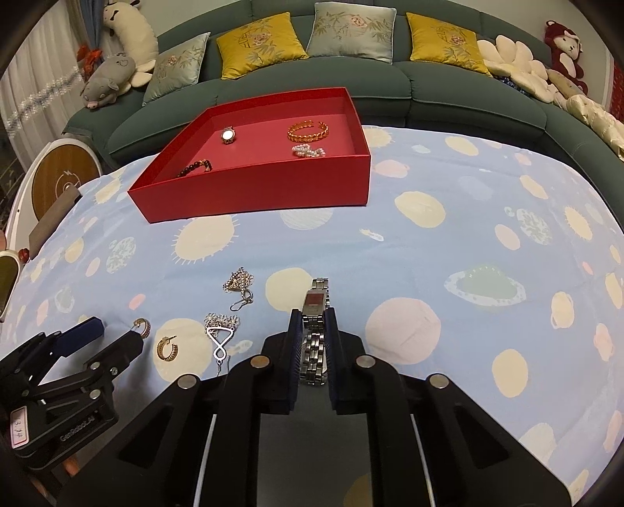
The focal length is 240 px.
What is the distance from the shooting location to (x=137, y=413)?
0.350ft

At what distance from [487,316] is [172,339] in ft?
0.73

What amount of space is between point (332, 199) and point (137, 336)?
0.616 ft

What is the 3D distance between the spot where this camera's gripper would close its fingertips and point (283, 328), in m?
0.03

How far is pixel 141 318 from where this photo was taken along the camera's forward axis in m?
0.16

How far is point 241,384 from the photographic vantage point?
2.60 inches

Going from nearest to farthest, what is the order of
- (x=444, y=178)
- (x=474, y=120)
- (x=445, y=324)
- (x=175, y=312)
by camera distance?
1. (x=445, y=324)
2. (x=175, y=312)
3. (x=444, y=178)
4. (x=474, y=120)

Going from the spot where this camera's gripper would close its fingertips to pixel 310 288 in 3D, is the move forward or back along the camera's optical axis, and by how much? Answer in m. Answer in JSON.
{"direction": "forward", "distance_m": 0.032}

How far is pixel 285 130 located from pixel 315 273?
259 mm

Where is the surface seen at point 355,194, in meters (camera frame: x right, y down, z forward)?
(0.036, -0.049, 0.195)

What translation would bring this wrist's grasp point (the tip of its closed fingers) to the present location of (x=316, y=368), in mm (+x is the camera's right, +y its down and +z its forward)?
(1, 25, -12)

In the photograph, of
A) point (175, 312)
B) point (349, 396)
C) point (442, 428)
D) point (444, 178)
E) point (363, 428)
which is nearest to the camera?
point (442, 428)

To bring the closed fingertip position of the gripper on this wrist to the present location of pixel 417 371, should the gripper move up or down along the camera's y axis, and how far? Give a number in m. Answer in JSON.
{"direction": "down", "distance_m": 0.032}

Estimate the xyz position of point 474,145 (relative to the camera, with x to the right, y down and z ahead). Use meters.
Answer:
(0.237, -0.158, 0.267)

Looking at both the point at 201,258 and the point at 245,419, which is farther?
the point at 201,258

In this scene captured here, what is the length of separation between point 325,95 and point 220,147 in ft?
0.60

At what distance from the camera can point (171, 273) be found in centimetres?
18.2

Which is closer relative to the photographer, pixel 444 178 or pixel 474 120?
pixel 444 178

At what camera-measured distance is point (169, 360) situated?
0.441ft

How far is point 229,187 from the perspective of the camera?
7.49 inches

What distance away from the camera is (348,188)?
19.0cm

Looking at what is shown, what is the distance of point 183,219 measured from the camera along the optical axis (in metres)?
0.22

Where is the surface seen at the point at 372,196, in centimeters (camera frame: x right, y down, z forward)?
(5.5, -5.1, 21.1)

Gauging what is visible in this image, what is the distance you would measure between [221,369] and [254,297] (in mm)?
56

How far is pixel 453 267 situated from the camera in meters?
0.16

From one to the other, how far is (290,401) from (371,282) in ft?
0.35

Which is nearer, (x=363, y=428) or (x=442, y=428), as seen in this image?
(x=442, y=428)
